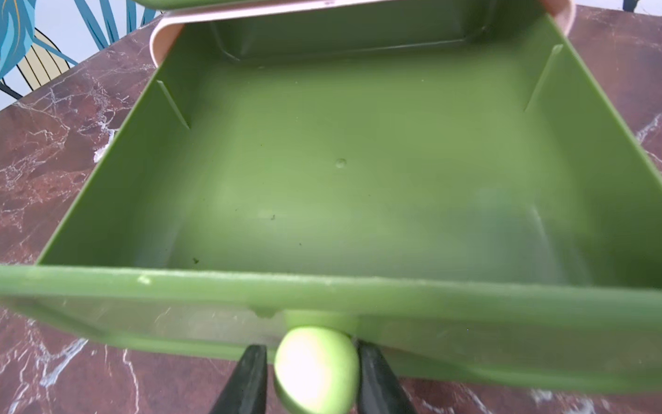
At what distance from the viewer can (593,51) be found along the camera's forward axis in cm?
32.6

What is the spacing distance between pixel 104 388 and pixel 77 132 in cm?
28.7

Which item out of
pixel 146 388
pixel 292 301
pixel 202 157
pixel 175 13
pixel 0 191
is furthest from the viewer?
pixel 0 191

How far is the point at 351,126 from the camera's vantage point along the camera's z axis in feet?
0.542

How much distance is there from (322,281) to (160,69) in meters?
0.135

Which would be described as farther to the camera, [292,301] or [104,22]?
[104,22]

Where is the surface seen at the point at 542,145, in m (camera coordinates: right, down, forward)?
(0.089, -0.025, 0.139)

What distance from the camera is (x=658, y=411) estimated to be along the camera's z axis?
0.175 m

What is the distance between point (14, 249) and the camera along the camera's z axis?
0.869 feet

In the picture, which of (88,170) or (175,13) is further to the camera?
(88,170)

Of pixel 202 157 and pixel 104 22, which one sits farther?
pixel 104 22

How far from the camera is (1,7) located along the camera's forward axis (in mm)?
390

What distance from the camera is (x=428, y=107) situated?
0.164 metres

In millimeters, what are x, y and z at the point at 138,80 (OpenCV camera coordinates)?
(-259, -158, 393)

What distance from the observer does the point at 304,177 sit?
0.153 metres

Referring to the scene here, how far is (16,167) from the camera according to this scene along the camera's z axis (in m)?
0.325

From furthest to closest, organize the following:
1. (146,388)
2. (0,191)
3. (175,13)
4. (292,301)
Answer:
(0,191)
(146,388)
(175,13)
(292,301)

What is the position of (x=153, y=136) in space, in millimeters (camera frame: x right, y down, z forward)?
(-85, -32, 142)

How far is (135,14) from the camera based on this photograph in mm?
532

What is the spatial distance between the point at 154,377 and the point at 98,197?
5.28 inches

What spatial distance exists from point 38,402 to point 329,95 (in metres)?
0.259

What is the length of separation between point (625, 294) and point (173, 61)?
0.187 m

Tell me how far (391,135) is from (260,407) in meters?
0.120
